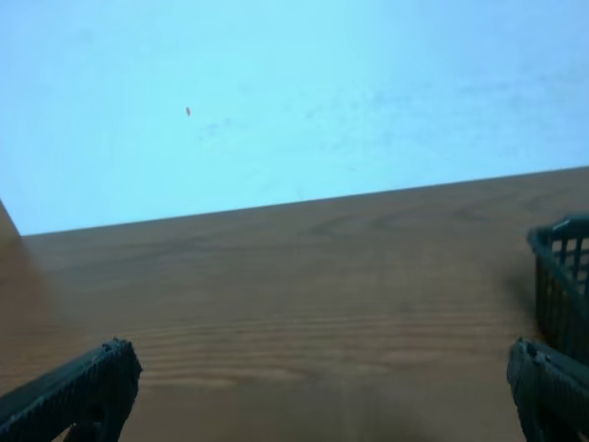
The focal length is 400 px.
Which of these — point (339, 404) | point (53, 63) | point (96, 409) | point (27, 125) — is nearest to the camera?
point (96, 409)

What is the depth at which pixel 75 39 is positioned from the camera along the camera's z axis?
0.538 m

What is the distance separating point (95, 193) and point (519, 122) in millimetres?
656

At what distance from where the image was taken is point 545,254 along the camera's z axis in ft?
0.957

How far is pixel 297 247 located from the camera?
525mm

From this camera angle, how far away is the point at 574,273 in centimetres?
32.6

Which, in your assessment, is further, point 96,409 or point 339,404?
point 339,404

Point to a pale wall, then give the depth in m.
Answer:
(317, 85), 0.542 m

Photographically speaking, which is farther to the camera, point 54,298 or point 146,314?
point 54,298

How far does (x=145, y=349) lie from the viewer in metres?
0.404

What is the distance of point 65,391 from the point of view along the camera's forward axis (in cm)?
7.6

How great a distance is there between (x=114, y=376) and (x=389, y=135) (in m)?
0.537

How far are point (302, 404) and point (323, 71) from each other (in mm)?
410

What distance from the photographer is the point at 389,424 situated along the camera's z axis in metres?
0.286

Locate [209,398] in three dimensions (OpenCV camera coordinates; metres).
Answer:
(-0.071, 0.148, 0.337)

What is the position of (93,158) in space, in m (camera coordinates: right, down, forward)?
(-0.303, -0.094, 0.622)

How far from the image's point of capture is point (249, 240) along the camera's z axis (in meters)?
0.564

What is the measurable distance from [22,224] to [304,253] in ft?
1.647
